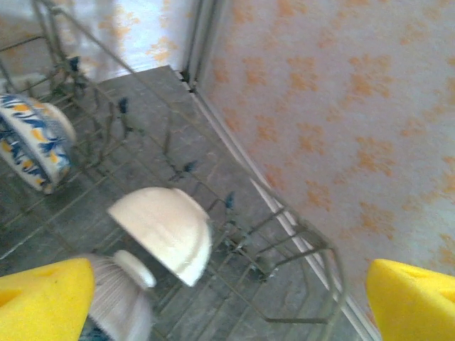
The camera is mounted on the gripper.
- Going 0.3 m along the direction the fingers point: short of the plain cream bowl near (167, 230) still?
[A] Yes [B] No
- B
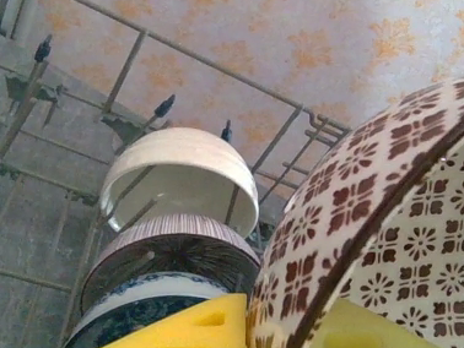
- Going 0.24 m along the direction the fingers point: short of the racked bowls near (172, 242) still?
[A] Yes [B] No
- B
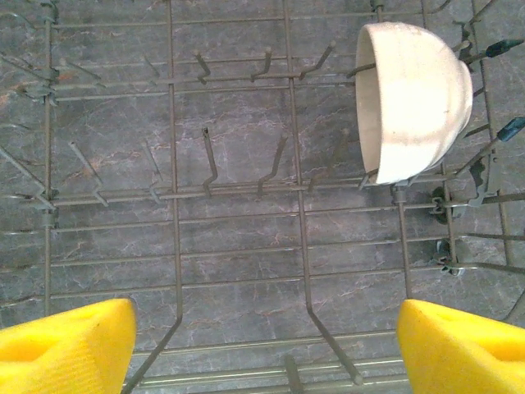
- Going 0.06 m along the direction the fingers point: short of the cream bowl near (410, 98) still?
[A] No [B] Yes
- B
